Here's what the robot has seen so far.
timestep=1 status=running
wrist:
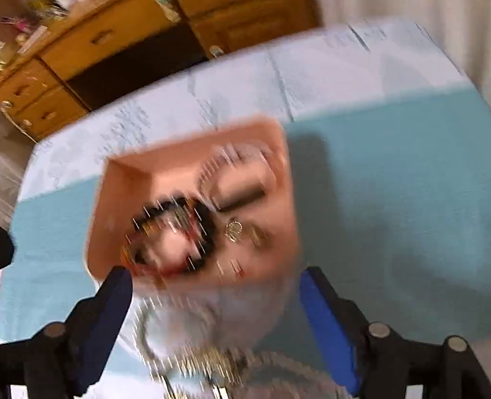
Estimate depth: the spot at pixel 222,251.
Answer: The spot at pixel 222,251 sits about 0.237 m away.
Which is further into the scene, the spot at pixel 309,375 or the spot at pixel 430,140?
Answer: That's the spot at pixel 430,140.
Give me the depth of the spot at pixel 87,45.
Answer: It's 0.710 m away.
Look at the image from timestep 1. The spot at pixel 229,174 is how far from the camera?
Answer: The depth is 0.268 m.
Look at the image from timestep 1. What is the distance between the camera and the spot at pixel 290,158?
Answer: 0.260 m, roughly.
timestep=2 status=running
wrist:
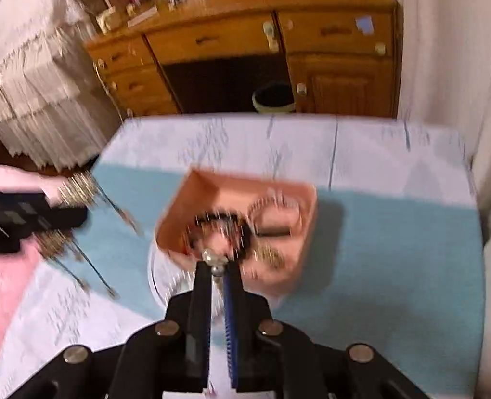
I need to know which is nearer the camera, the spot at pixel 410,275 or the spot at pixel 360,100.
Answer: The spot at pixel 410,275 is closest.
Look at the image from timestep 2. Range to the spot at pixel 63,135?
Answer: Estimated at 1.433 m.
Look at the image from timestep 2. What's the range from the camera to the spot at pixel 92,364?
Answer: The spot at pixel 92,364 sits about 0.064 m away.
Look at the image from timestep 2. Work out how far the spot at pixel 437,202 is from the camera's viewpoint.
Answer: 0.325 m.
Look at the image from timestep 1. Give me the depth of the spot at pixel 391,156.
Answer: Depth: 0.230 m.
